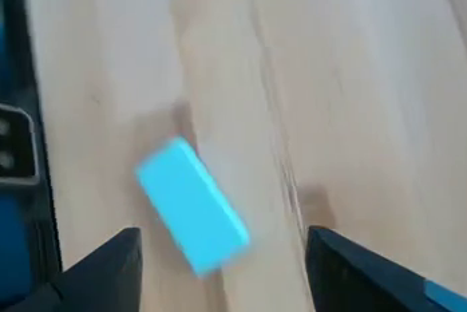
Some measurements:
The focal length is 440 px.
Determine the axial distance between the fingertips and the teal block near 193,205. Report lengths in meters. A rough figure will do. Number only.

0.09

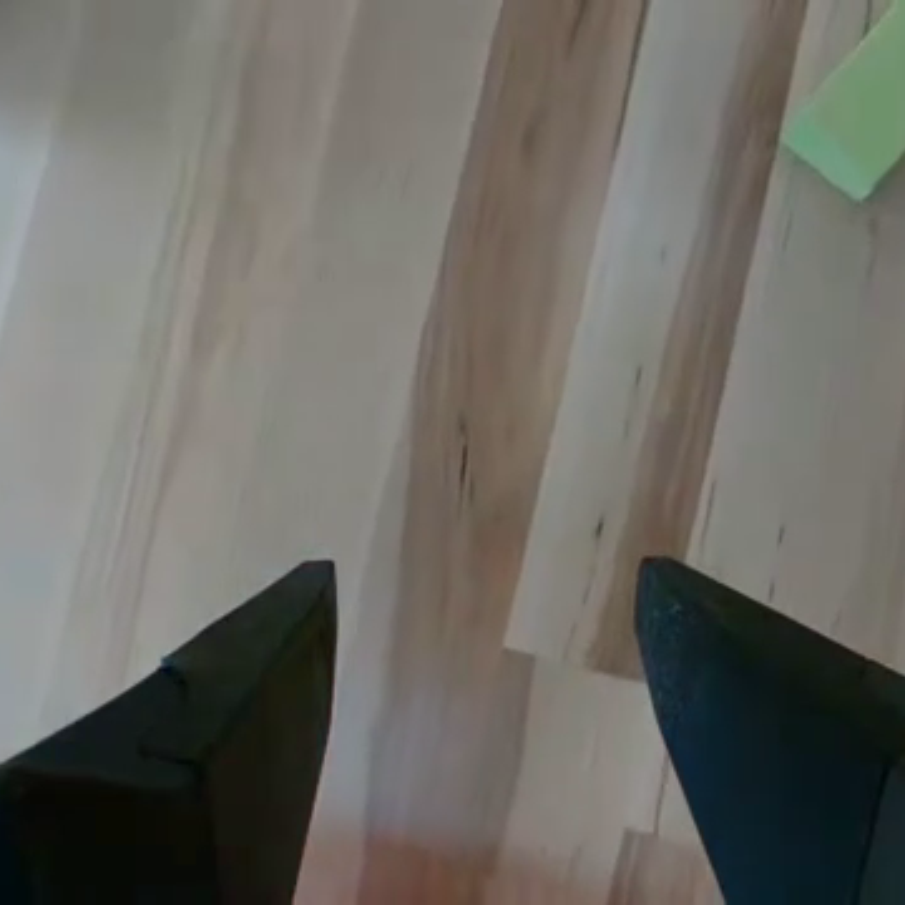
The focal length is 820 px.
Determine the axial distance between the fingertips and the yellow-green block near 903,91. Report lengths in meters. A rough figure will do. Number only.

0.14

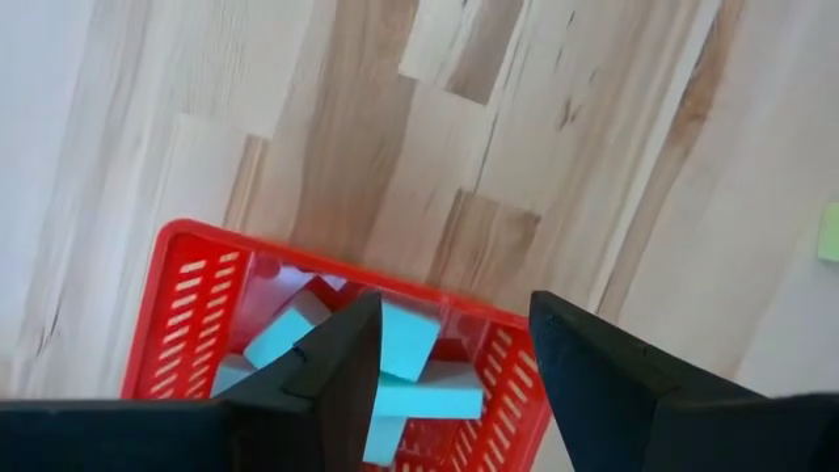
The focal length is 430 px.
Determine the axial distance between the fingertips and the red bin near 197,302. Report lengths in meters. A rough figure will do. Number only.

0.05

